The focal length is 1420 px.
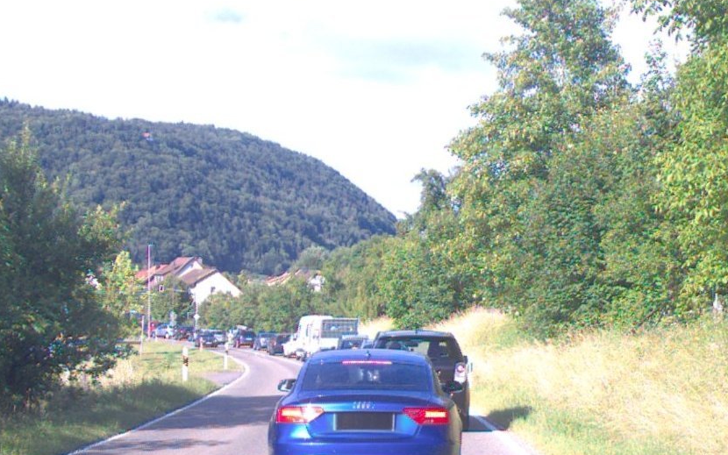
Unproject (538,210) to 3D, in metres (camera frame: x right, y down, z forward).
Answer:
(5.77, -0.55, 46.84)

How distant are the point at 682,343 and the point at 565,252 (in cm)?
1532

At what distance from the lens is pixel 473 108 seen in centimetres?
5281

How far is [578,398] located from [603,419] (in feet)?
14.6

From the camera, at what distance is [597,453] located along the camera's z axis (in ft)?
55.4

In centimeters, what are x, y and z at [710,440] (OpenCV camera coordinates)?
(388, 226, 1549)

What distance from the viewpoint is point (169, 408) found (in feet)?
95.0

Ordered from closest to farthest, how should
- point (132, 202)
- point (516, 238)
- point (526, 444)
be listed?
point (526, 444) < point (132, 202) < point (516, 238)

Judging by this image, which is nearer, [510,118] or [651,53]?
[651,53]

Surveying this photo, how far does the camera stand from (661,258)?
3333 centimetres

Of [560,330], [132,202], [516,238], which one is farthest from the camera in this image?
[516,238]

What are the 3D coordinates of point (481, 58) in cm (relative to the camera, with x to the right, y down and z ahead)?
(453, -616, 5452)

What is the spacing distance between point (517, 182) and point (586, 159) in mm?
7134

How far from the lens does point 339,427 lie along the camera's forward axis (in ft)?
41.4

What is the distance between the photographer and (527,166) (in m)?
52.4

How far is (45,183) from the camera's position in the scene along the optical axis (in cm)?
2959

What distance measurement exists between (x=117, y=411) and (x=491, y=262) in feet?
90.1

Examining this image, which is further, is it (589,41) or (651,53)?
(589,41)

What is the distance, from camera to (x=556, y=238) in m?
46.2

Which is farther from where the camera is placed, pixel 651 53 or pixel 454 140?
pixel 454 140

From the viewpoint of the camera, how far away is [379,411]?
12517 mm

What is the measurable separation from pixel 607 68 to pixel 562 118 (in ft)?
8.29

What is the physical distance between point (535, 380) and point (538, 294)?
38.2 ft
